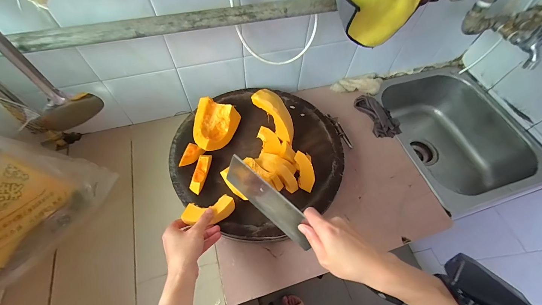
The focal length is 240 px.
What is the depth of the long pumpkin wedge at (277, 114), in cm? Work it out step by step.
Endpoints: (253, 93), (291, 144)
Actual size ~ 12.9 cm
Size in pixels = sqrt((291 - 253)**2 + (144 - 93)**2) = 64 px
Distance from the camera = focal length * actual size / size in pixels = 240 * 12.9 / 64 = 48.4 cm
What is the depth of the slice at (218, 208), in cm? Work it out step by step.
Endpoints: (180, 218), (235, 204)
Actual size ~ 10.2 cm
Size in pixels = sqrt((235 - 180)**2 + (218 - 204)**2) = 57 px
Distance from the camera = focal length * actual size / size in pixels = 240 * 10.2 / 57 = 42.9 cm
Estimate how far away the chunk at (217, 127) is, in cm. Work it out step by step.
Endpoints: (208, 96), (208, 151)
Actual size ~ 11.8 cm
Size in pixels = 151 - 96 = 55 px
Distance from the camera = focal length * actual size / size in pixels = 240 * 11.8 / 55 = 51.5 cm
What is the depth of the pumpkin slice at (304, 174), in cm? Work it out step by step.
Endpoints: (301, 152), (308, 192)
Actual size ~ 8.3 cm
Size in pixels = sqrt((308 - 301)**2 + (192 - 152)**2) = 41 px
Distance from the camera = focal length * actual size / size in pixels = 240 * 8.3 / 41 = 48.6 cm
